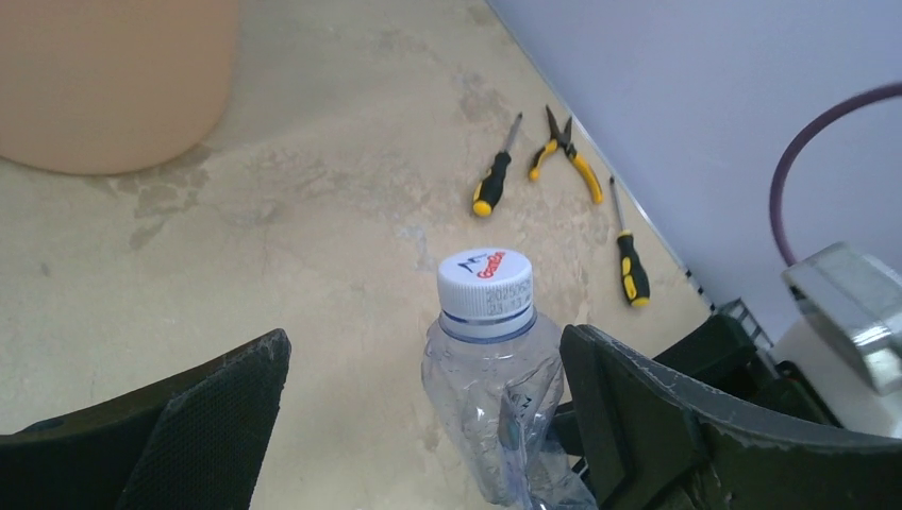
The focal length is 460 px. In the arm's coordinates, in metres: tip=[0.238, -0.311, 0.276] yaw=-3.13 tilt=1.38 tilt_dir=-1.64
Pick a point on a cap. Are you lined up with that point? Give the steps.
Cap: at (486, 273)
Where the gripper would land if lowered straight down: (310, 442)
Offset right in the picture ≈ 0.014 m
Offset up in the picture ≈ 0.020 m
Picture right, in the arm's axes = (cos(yaw), sin(yaw)) = (cos(-3.13), sin(-3.13)) = (-1.000, -0.012)
Picture up, in the arm's axes = (-sin(yaw), cos(yaw)) = (0.012, -1.000)
Move = offset right * picture right + offset up * picture up = 0.014 * (-1.000, -0.012) + 0.020 * (0.012, -1.000) = (-0.014, -0.020) m
Goal = tip + move = (0.238, -0.311) + (-0.014, -0.020) = (0.224, -0.331) m
Distance to move = sqrt((-0.014)^2 + (-0.020)^2) = 0.024 m
Lined up (within 0.02 m)? 0.024 >= 0.02, so no
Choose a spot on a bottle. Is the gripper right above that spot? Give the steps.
Bottle: at (493, 340)
Where the gripper would land if lowered straight down: (310, 442)
Offset right in the picture ≈ 0.022 m
Offset up in the picture ≈ 0.001 m
Picture right, in the arm's axes = (cos(yaw), sin(yaw)) = (cos(-3.13), sin(-3.13)) = (-1.000, -0.012)
Picture up, in the arm's axes = (-sin(yaw), cos(yaw)) = (0.012, -1.000)
Move = offset right * picture right + offset up * picture up = 0.022 * (-1.000, -0.012) + 0.001 * (0.012, -1.000) = (-0.022, -0.001) m
Goal = tip + move = (0.238, -0.311) + (-0.022, -0.001) = (0.216, -0.312) m
Distance to move = sqrt((-0.022)^2 + (-0.001)^2) = 0.022 m
Lined up (within 0.02 m)? 0.022 >= 0.02, so no
